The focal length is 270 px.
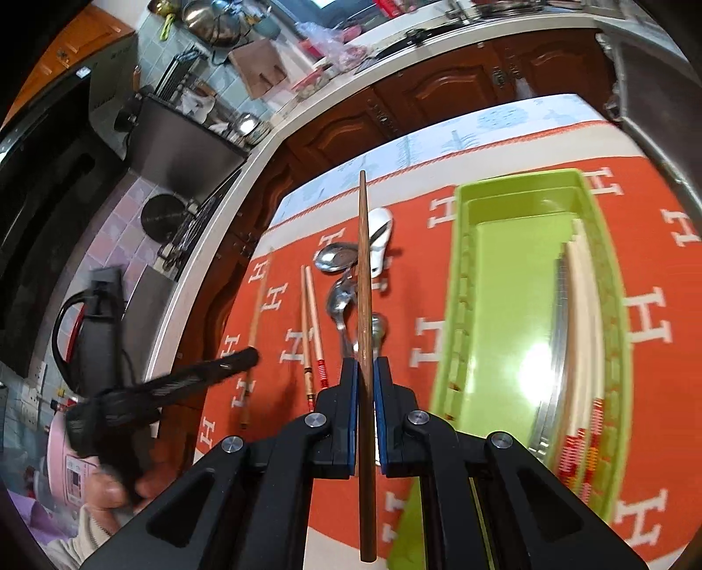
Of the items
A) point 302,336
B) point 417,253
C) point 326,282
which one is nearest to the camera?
point 417,253

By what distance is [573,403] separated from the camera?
0.408 ft

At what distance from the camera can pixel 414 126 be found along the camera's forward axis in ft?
2.21

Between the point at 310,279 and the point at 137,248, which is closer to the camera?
the point at 310,279

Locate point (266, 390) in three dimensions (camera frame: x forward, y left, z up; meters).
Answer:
(0.308, 0.120, -0.112)

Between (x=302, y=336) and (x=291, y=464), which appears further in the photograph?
(x=302, y=336)

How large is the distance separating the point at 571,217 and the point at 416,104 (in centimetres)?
65.4

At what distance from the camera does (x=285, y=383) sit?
0.29 meters

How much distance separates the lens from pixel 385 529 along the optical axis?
0.15m

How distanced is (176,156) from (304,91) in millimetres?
573

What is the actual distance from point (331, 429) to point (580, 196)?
24.7cm

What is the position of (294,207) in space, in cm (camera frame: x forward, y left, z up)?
(53.8, 14.6, 20.0)

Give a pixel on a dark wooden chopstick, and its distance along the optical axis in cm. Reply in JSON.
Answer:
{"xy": [363, 281], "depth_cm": 14.6}

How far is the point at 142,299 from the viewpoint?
1.388 ft

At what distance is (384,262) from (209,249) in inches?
17.00

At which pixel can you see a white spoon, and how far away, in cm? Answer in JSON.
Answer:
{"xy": [381, 237], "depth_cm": 29.7}

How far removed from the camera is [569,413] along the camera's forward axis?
4.85 inches

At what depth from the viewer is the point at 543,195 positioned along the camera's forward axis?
0.607 ft

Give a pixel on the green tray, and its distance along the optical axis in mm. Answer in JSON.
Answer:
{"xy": [465, 281], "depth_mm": 193}

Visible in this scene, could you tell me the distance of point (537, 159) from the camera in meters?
0.23
